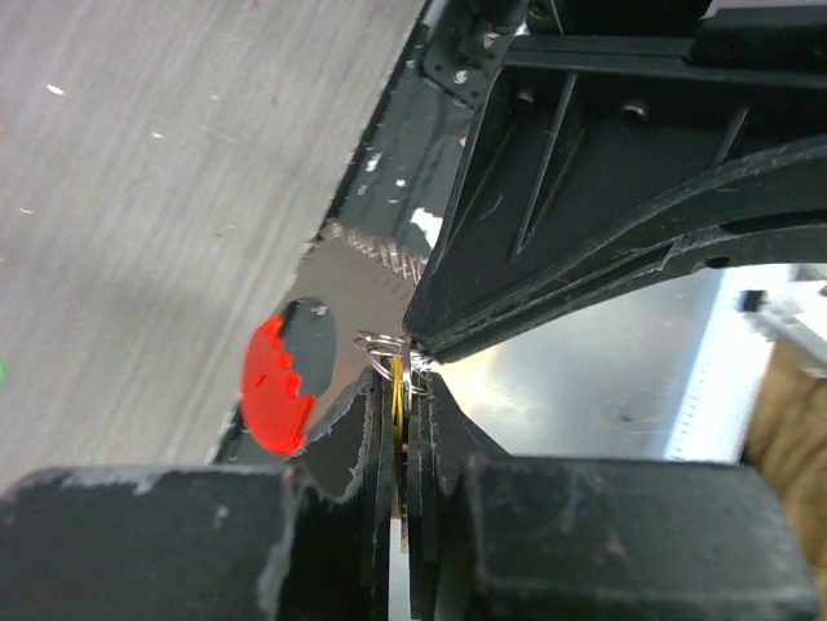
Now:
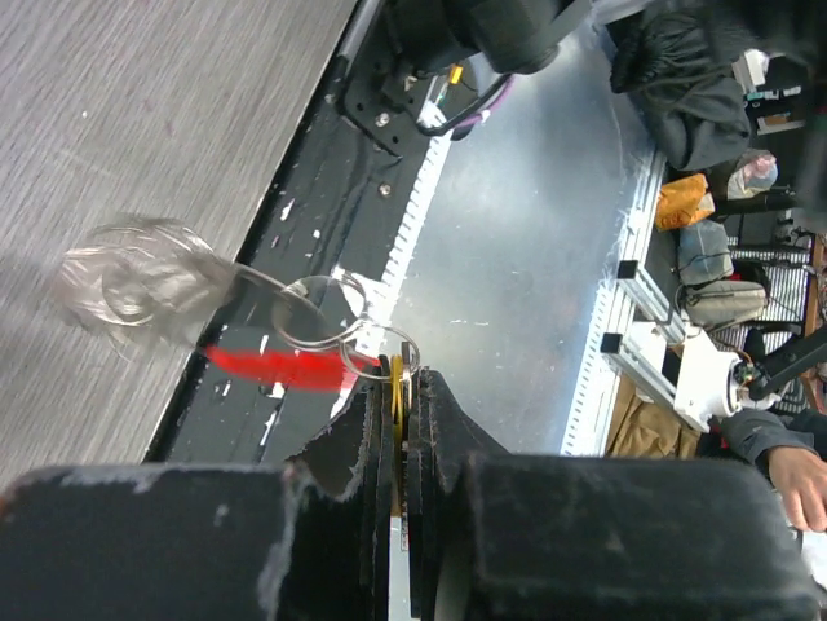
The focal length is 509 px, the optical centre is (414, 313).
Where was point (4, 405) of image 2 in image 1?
[166, 305]
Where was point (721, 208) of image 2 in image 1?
out of view
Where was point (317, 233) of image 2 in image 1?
[401, 182]
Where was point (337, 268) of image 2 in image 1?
[420, 212]
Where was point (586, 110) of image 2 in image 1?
hidden
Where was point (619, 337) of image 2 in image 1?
[761, 294]
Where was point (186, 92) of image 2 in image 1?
[288, 72]
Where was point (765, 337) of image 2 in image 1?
out of view
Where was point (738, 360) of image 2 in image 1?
out of view
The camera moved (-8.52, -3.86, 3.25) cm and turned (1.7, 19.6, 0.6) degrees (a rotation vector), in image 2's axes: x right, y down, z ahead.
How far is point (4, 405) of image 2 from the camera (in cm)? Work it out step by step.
Same point in image 1: (166, 305)
Lens distortion: small
With the camera's turn undone = (166, 305) rotated by (-1.7, -19.6, -0.6) degrees = (-105, 325)
Shift in x = -105 - 4 = -109 px
Pixels from centre = -105 - 414 = -519 px
Depth = (focal length × move right - pixels from centre × move ahead) / shift = (509 × (-8.52) - (-519) × 3.25) / (-109) = (-4336.68 - (-1686.75)) / (-109) = -2649.93 / (-109) = 24.3 cm
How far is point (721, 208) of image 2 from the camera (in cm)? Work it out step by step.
Same point in image 1: out of view, so can't triangulate
Depth ≈ 313.8 cm
